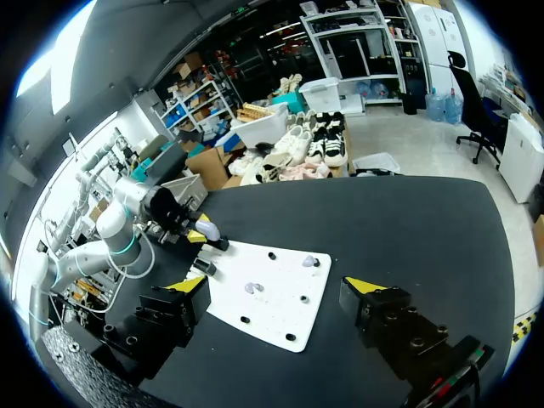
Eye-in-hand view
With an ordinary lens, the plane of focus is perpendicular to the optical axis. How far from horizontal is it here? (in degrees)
51°
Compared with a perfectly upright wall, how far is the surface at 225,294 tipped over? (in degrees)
90°
